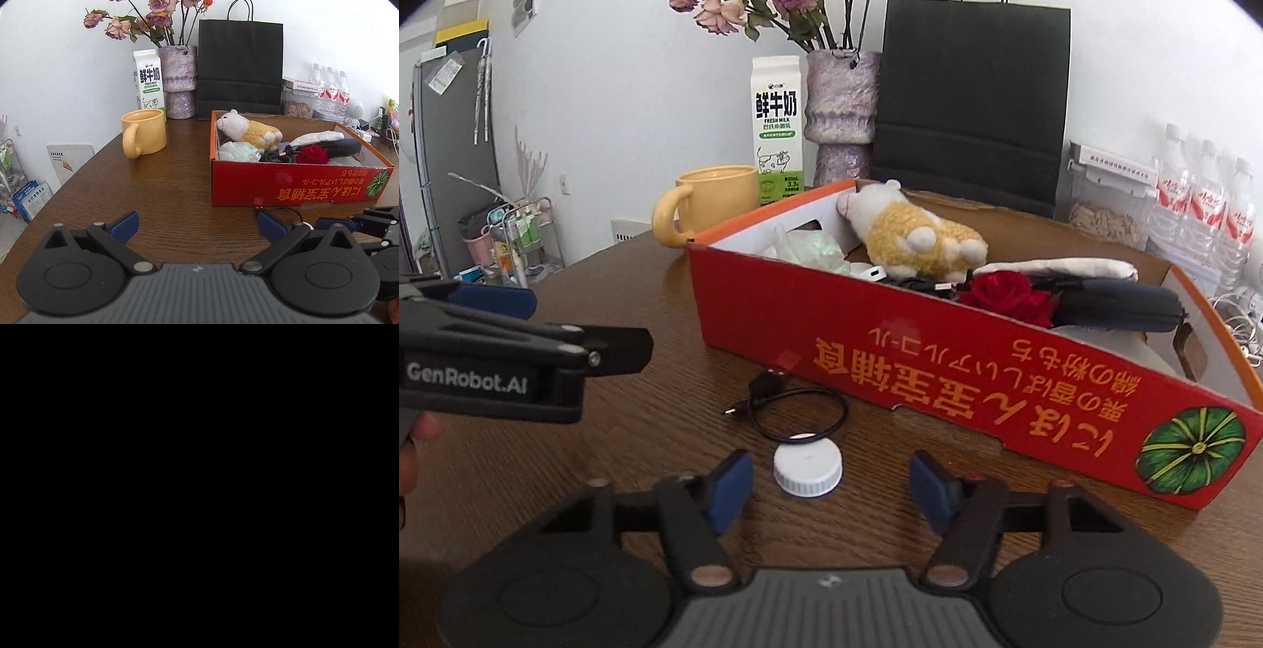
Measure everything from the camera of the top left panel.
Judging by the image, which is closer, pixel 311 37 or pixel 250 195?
pixel 250 195

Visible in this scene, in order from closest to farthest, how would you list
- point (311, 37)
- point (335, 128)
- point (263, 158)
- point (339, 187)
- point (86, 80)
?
point (339, 187)
point (263, 158)
point (335, 128)
point (311, 37)
point (86, 80)

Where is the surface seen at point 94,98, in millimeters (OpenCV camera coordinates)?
(-463, -305, 693)

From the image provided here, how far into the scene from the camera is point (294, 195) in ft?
0.730

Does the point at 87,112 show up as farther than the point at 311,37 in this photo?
Yes

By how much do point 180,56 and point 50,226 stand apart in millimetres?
516

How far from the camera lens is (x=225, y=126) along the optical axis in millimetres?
356

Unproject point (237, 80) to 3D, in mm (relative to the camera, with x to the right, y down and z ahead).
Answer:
(115, -254, 498)

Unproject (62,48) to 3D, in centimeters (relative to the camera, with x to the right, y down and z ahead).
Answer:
(-65.2, -56.9, 57.4)

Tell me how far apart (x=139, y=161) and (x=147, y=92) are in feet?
0.813

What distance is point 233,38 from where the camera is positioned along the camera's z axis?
0.440m

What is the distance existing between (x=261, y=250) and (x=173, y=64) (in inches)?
20.19

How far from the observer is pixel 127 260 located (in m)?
0.063

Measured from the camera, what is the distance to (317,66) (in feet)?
1.581

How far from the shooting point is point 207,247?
18.9 cm

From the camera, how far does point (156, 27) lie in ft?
1.362

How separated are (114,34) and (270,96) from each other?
1.568 feet

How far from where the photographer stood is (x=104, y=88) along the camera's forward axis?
666mm

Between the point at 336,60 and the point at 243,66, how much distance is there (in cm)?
40.3

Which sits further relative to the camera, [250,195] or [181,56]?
[181,56]

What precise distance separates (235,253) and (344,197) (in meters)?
0.196

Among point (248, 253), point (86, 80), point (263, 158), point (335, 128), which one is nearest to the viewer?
point (248, 253)

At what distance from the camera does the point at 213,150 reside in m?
0.226
